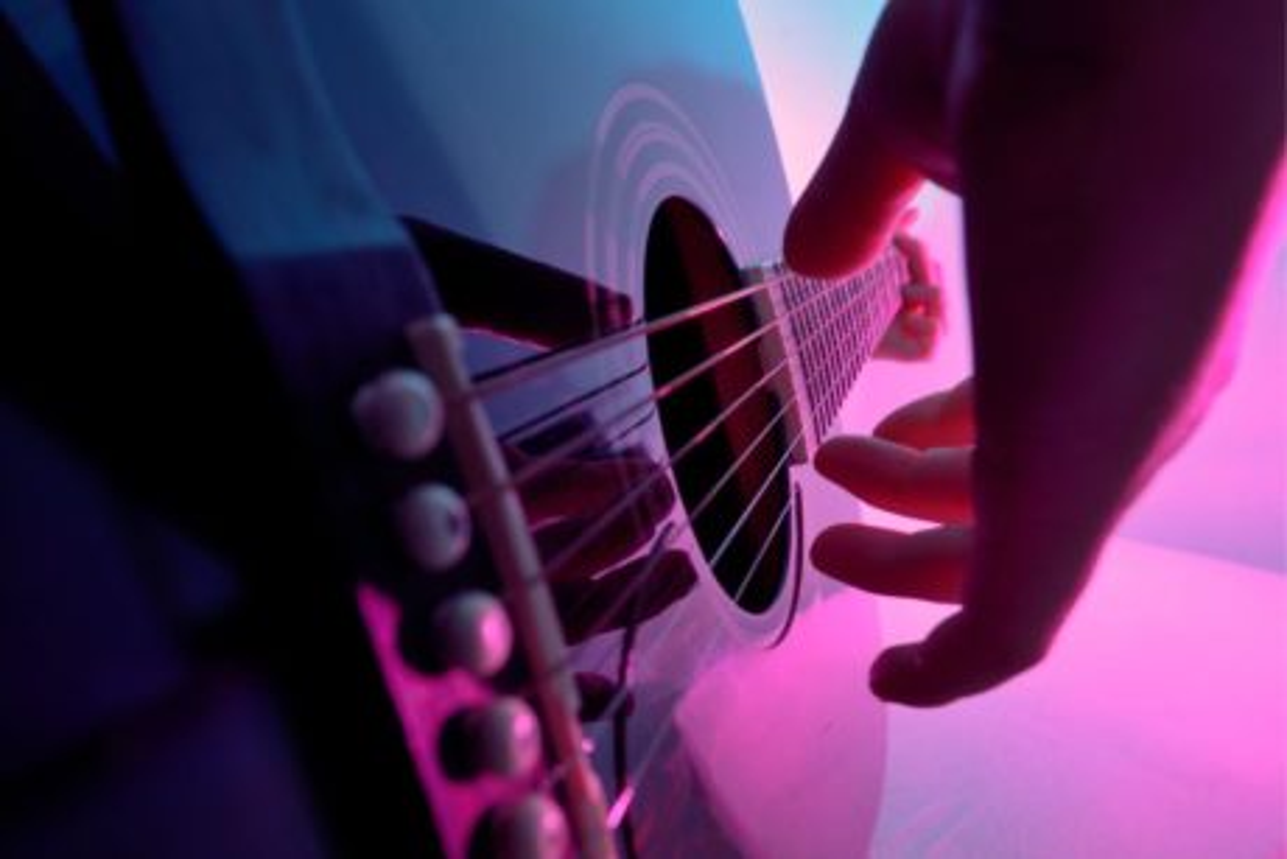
<question>In the real world, how long is the sound hole in millimetres? Tell me briefly.</question>
<answer>In real life, the sound hole is about 105 millimeters long.</answer>
